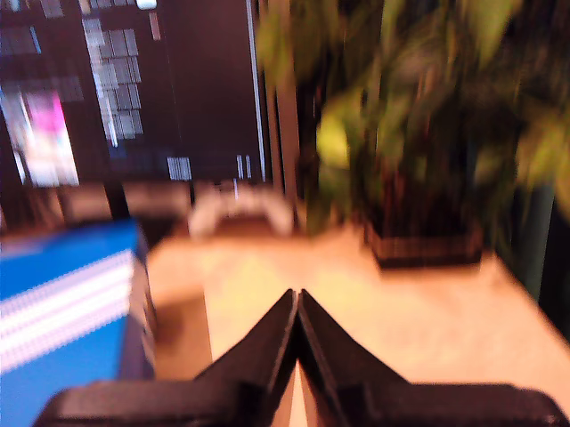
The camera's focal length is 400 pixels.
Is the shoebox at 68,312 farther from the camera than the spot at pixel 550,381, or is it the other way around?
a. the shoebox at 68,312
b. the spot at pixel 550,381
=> b. the spot at pixel 550,381
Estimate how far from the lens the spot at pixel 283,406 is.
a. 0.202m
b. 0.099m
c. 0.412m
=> b. 0.099m
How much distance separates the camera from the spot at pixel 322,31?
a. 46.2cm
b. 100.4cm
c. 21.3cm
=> a. 46.2cm
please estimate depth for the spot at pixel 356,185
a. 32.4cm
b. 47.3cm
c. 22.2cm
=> b. 47.3cm
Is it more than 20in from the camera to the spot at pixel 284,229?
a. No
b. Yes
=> b. Yes
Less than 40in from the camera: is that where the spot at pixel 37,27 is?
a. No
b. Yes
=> b. Yes
